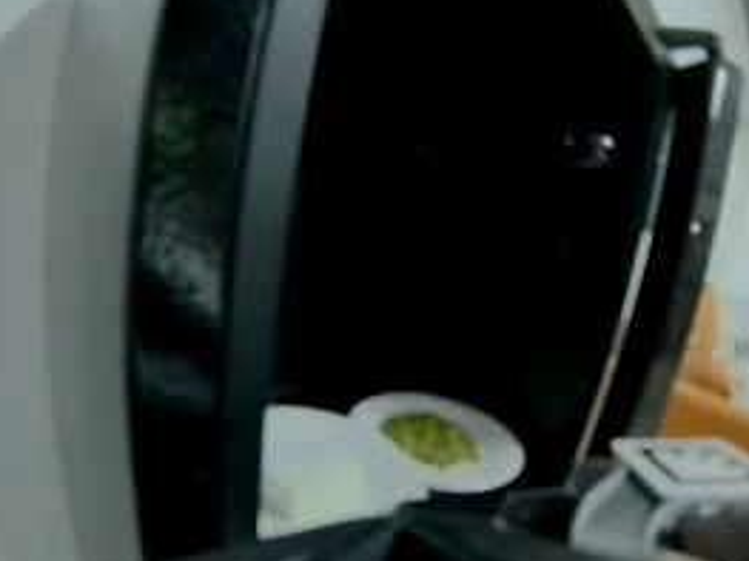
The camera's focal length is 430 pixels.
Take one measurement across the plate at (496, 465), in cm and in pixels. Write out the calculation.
Actual size ≈ 15.5 cm
Edge pixels: (359, 401), (515, 479)
Size in the image = sqrt((515 - 359)^2 + (479 - 401)^2) = 174 px
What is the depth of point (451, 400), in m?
0.45
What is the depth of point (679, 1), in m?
1.14
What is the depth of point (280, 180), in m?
0.09
